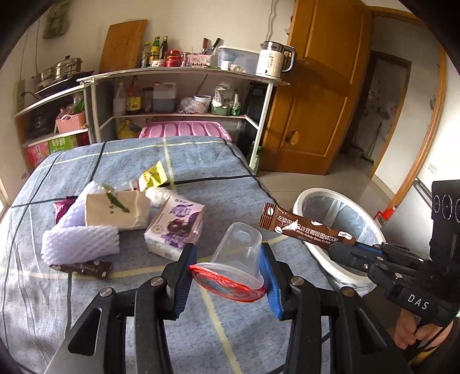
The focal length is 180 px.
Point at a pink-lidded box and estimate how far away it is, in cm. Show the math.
Position in the image: (176, 226)
Opposite edges: (153, 219), (199, 237)
Span in pixels = sqrt((199 - 153)**2 + (237 - 219)**2) = 49 px
Real span ~ 5.7 cm
Distance from the camera = focal length * real span / span in pixels = 180 * 5.7 / 49 = 20.9 cm
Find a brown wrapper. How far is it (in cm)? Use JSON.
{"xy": [277, 220], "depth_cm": 14.7}
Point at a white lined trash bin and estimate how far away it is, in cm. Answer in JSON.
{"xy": [323, 205], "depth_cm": 38.0}
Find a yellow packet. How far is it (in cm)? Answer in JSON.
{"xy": [154, 177], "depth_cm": 26.4}
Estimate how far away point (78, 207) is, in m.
0.163
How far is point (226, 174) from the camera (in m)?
0.348
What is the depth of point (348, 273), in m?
0.199
